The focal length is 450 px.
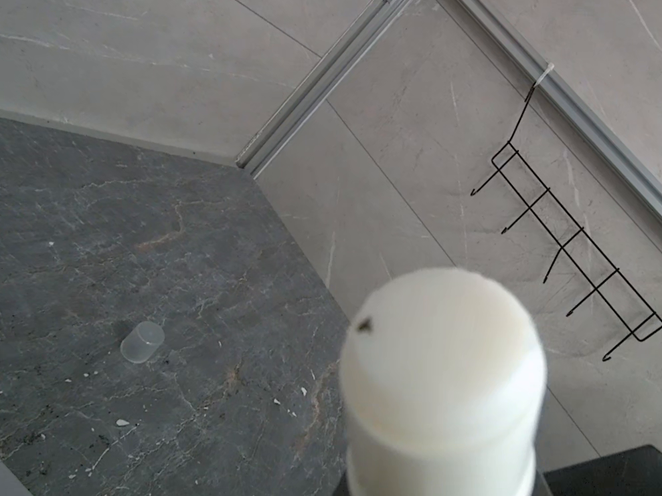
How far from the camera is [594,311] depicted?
1.960 feet

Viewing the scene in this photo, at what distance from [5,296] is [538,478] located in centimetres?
45.3

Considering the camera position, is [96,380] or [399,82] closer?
[96,380]

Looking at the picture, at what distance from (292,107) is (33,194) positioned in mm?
431

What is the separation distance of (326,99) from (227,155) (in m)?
0.198

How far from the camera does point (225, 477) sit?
0.440 meters

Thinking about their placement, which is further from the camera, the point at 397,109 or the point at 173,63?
the point at 397,109

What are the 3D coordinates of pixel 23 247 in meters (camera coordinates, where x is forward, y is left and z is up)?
(0.470, 0.256, 0.002)

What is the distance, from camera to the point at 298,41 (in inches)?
29.17

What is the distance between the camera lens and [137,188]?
2.058 ft

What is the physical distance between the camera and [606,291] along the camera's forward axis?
1.929 feet

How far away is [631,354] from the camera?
1.871 ft

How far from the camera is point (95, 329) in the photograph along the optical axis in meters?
0.458

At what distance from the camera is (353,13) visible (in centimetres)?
75.5

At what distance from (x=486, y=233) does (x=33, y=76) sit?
594 mm

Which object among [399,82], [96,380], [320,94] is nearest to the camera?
[96,380]

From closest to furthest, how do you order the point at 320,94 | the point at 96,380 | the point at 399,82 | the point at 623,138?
1. the point at 96,380
2. the point at 623,138
3. the point at 399,82
4. the point at 320,94

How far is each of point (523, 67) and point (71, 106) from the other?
598 millimetres

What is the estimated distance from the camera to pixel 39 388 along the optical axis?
0.399 m

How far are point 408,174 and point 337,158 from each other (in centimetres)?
14.1

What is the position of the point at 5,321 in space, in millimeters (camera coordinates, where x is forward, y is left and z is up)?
(416, 236, -51)

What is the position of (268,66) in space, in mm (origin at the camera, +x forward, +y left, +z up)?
(748, 89, 271)

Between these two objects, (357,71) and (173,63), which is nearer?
(173,63)
